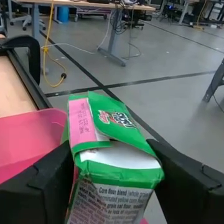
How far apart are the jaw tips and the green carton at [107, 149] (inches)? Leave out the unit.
0.9

